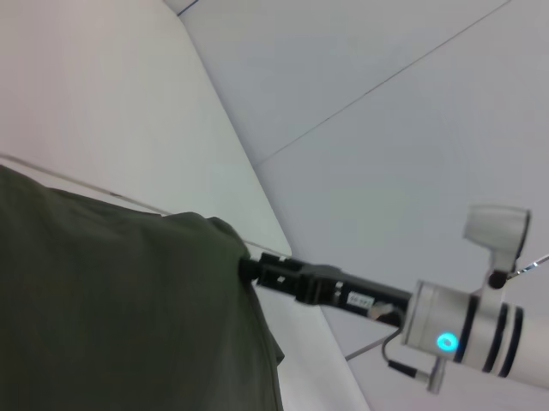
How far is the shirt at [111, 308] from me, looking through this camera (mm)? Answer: Somewhere near 314 mm.
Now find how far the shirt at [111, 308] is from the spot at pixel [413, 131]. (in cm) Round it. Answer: roughly 68 cm
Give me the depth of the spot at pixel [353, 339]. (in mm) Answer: 857 mm.
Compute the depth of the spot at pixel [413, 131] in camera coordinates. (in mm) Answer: Close to 874 mm.
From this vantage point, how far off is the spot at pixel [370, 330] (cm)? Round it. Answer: Depth: 85 cm.
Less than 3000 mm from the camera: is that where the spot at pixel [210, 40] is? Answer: Yes
